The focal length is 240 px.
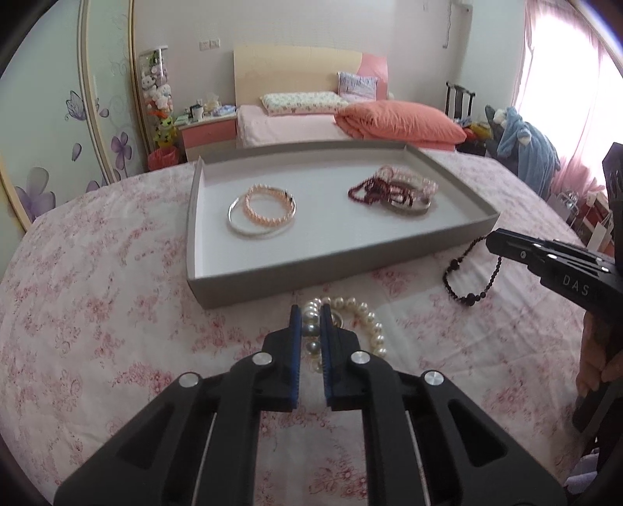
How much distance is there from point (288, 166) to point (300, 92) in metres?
1.996

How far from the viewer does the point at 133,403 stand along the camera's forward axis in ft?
0.333

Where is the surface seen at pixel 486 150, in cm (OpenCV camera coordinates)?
(170.9, -100.9, 170.4)

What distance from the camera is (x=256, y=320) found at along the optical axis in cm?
15.9

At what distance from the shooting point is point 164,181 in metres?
0.292

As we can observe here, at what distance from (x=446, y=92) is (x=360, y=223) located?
330.7cm

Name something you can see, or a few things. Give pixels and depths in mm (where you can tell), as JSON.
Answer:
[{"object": "pink floral bedspread", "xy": [97, 311]}, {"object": "grey cardboard tray", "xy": [273, 278], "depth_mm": 157}, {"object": "white pearl bracelet", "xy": [352, 319]}]

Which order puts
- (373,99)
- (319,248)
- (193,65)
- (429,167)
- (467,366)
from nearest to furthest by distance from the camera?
(467,366), (319,248), (429,167), (193,65), (373,99)

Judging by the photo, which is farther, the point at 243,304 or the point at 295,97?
the point at 295,97

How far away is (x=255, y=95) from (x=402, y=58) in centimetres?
165.2

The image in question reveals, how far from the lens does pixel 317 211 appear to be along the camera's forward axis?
24.7 cm

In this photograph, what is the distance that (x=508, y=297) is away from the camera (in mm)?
178

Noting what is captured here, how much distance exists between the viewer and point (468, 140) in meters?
1.770

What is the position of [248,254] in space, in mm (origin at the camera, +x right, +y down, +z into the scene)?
(-53, 0, 200)

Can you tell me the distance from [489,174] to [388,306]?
1.542 ft

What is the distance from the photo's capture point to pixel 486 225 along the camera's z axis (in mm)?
218

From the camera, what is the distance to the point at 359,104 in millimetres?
1205

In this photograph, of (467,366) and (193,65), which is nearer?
(467,366)
